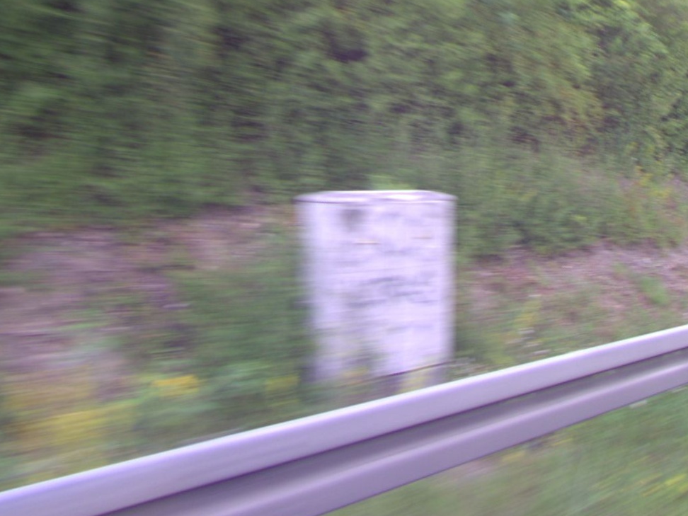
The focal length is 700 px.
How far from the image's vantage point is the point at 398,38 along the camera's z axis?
26.9 feet

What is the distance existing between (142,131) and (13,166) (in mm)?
1133

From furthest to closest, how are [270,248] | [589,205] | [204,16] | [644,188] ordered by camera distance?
[644,188], [589,205], [204,16], [270,248]

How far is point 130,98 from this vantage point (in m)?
5.93

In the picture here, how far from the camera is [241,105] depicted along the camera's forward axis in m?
7.54

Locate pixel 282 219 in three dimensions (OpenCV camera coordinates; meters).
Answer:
(-0.43, -0.27, 5.00)

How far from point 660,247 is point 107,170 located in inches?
285

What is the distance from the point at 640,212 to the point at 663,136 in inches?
127

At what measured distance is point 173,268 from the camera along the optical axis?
231 inches

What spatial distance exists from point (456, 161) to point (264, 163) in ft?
6.78

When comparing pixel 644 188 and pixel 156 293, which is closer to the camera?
pixel 156 293

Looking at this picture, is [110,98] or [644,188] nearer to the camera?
[110,98]

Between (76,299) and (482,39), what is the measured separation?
21.3 ft

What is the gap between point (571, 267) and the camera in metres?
8.10

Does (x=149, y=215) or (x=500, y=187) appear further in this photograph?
(x=500, y=187)

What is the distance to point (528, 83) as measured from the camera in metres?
9.52

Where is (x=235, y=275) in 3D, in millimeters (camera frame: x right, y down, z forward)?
(-765, 114, 5071)

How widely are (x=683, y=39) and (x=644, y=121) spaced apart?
85.3 inches

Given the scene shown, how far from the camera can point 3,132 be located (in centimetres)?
622

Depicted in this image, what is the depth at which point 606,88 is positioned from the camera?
11697 millimetres

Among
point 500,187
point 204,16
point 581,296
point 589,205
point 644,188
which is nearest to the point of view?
point 204,16

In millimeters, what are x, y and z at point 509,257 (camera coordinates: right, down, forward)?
(1840, -13, 7722)

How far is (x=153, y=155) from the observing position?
644 cm
